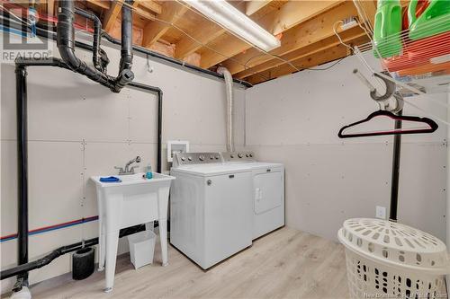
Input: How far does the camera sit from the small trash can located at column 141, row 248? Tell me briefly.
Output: Depth: 1.72 m.
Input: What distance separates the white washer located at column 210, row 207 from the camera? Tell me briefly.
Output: 1.67 m, roughly.
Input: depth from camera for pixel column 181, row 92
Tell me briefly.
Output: It's roughly 2.29 m from the lens.
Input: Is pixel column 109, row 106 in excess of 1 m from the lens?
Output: yes
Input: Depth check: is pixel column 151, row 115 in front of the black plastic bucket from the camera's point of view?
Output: no
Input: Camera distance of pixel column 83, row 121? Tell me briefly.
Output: Somewhere near 1.71 m.
